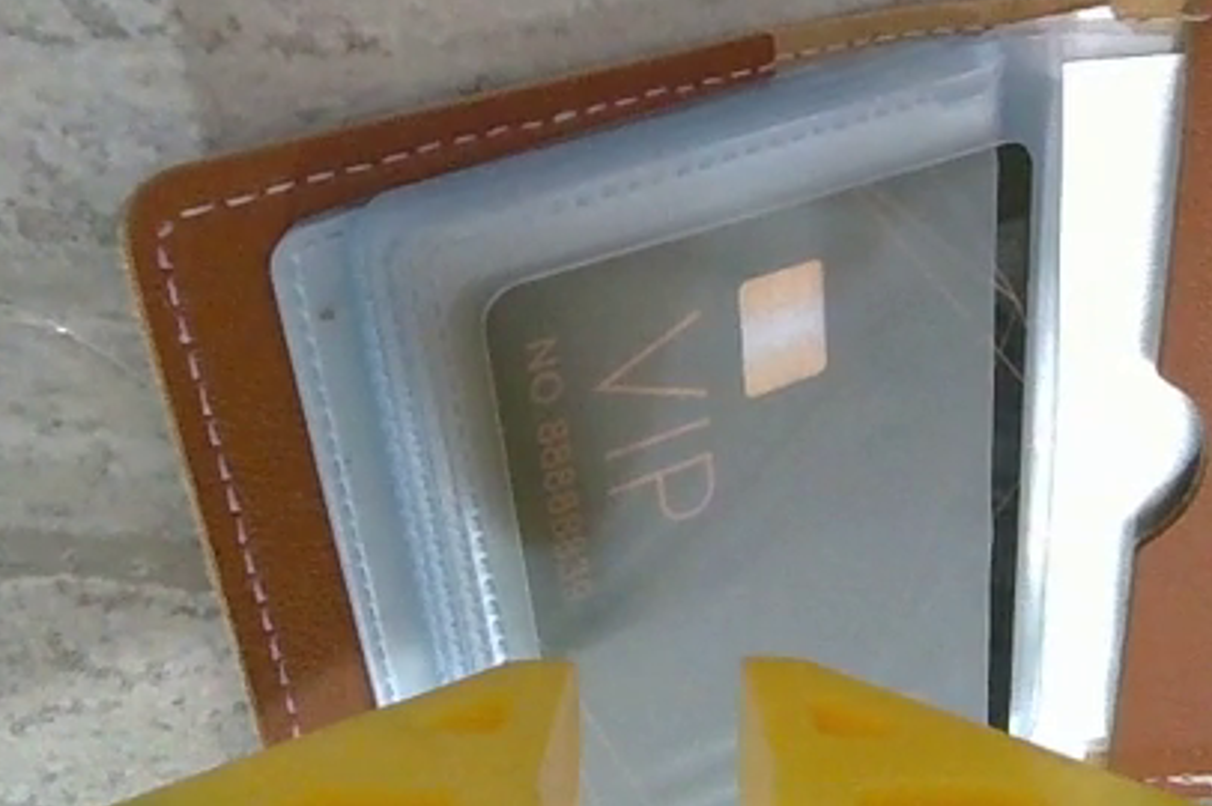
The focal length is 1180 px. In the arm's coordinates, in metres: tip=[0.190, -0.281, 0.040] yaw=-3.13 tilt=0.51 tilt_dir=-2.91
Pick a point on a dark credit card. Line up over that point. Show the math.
Dark credit card: at (774, 461)
Where the gripper would land: (598, 649)
Gap right in the image: about 0.017 m
Gap up in the image: about 0.015 m
Image right, in the arm's axes = (cos(yaw), sin(yaw)) = (cos(-3.13), sin(-3.13)) = (-1.000, -0.012)
Image up, in the arm's axes = (-sin(yaw), cos(yaw)) = (0.012, -1.000)
Move = gap right * image right + gap up * image up = 0.017 * (-1.000, -0.012) + 0.015 * (0.012, -1.000) = (-0.017, -0.015) m
New position = tip + move = (0.190, -0.281) + (-0.017, -0.015) = (0.173, -0.296) m
Length of the move = sqrt((-0.017)^2 + (-0.015)^2) = 0.023 m
Lined up before the move (within 0.02 m)? 0.023 >= 0.02, so no
